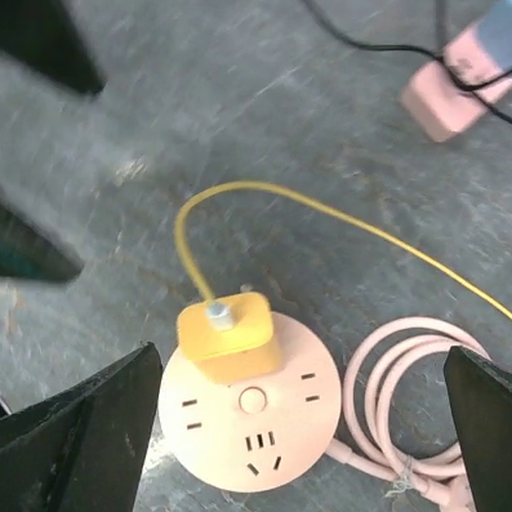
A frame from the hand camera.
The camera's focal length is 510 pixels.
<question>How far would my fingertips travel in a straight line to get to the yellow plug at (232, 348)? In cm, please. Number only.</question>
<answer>8.0</answer>
